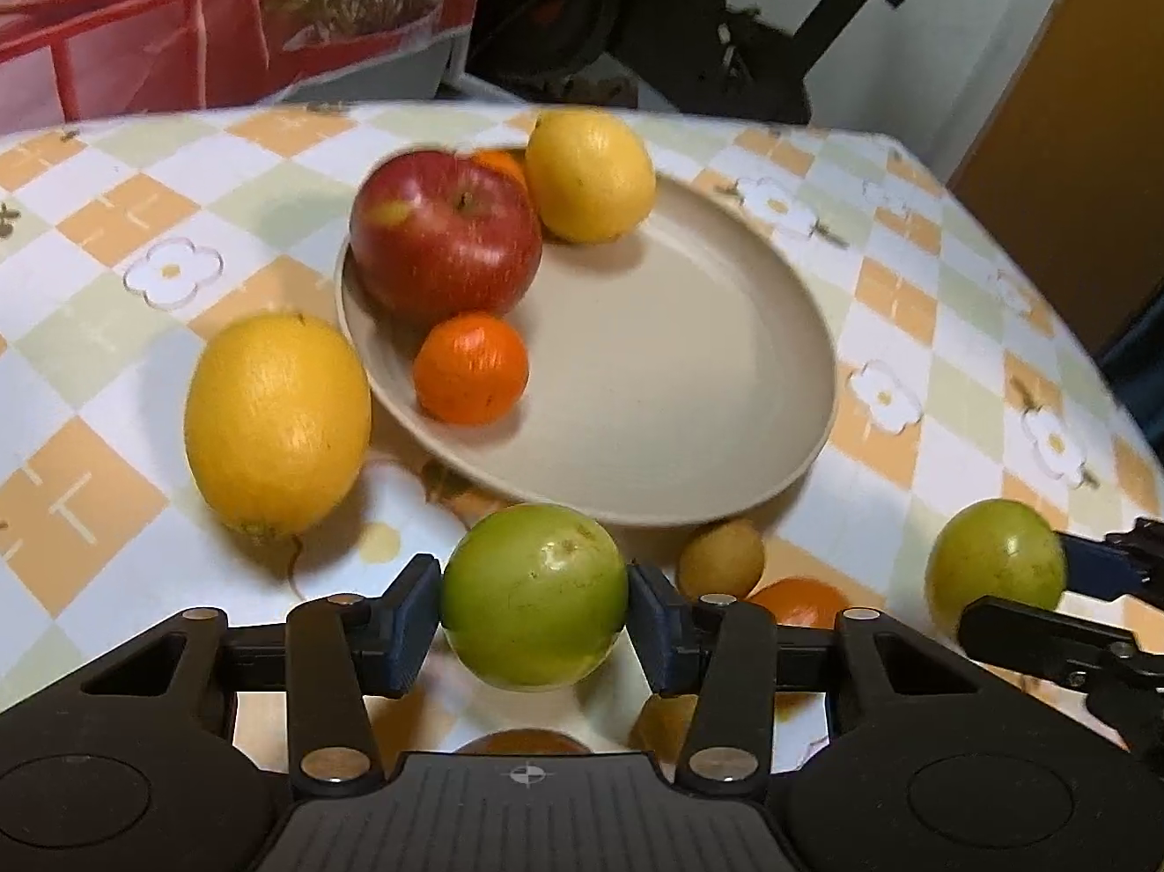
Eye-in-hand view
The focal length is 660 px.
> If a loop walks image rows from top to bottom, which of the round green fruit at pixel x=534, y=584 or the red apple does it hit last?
The round green fruit.
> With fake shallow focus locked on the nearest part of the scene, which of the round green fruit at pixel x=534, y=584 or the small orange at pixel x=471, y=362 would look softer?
The small orange.
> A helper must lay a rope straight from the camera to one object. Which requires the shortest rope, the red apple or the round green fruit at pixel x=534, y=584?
The round green fruit.
